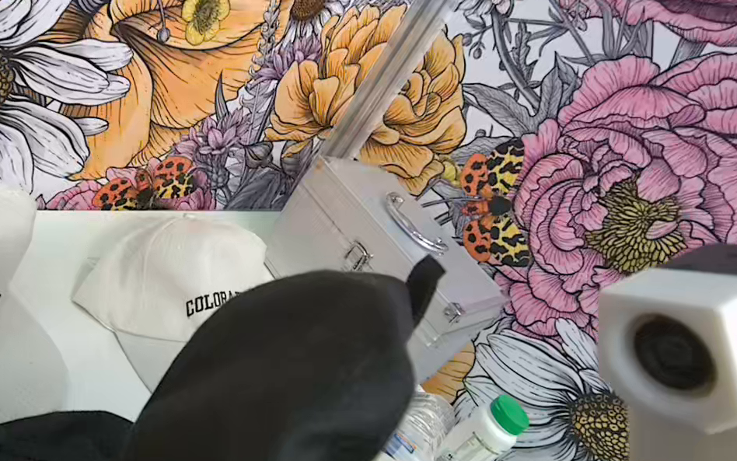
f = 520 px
Tell me the distance from the viewpoint to the point at (735, 376). Answer in a sentence.
Answer: From the lens, the point at (735, 376) is about 14.6 centimeters away.
How far into the scene is the point at (504, 230), counting from the camera? Answer in a sentence.
Answer: The camera sees the point at (504, 230) at a depth of 76.2 centimeters.
What distance separates the point at (659, 284) from the point at (678, 382)? Answer in a sentence.
Answer: The actual distance between the point at (659, 284) and the point at (678, 382) is close to 2.5 centimeters.
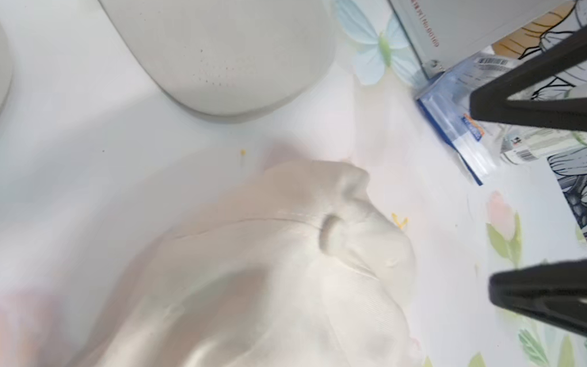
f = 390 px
Tell me the distance from the viewpoint to the point at (78, 228). Answer in a sentence.
Answer: From the lens, the point at (78, 228) is about 19.8 centimeters away.
How far into the scene is the point at (450, 83), counting from the camera? Answer in a sentence.
Answer: The camera sees the point at (450, 83) at a depth of 40.0 centimeters.
What distance separates the point at (78, 228) from the point at (309, 7)? Answer in a sentence.
Answer: The actual distance between the point at (78, 228) and the point at (309, 7) is close to 24.8 centimeters.
